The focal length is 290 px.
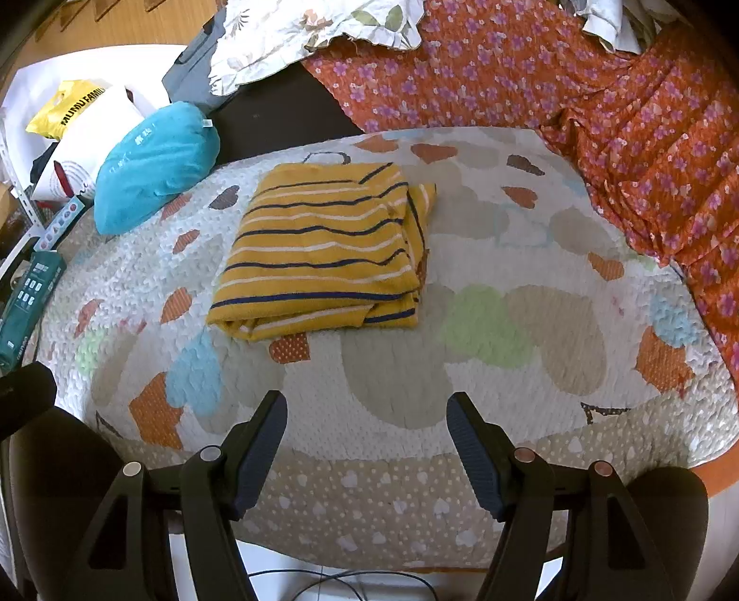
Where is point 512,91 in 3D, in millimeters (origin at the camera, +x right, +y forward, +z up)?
(305, 451, 453)

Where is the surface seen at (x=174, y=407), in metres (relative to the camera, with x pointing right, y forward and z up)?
(-0.196, 0.231, -0.104)

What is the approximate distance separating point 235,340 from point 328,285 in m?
0.115

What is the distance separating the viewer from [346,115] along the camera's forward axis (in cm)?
55.6

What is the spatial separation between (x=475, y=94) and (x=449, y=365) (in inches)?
22.89

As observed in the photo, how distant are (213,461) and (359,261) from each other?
21.0 cm

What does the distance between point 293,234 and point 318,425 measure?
0.176 m

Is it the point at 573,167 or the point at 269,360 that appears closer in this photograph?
the point at 269,360

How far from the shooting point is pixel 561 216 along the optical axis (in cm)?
34.0

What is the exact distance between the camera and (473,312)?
26.1 cm

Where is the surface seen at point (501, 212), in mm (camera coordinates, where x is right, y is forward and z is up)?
(176, 352, 119)

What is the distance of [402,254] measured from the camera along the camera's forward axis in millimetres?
246

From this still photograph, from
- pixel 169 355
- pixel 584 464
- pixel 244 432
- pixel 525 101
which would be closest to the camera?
pixel 244 432

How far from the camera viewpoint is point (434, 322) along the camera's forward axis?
0.257 meters

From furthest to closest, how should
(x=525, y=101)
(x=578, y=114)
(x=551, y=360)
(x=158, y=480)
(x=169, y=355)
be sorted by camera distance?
(x=525, y=101)
(x=578, y=114)
(x=169, y=355)
(x=551, y=360)
(x=158, y=480)

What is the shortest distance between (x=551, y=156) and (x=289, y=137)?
0.577 meters

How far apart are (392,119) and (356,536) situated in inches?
27.55

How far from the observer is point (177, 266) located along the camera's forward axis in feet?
1.241

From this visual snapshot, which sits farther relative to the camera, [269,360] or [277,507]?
[269,360]

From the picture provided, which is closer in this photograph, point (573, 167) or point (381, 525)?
point (381, 525)

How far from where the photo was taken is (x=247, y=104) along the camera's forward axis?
0.533m

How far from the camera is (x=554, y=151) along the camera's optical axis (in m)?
0.471

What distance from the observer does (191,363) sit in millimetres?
257
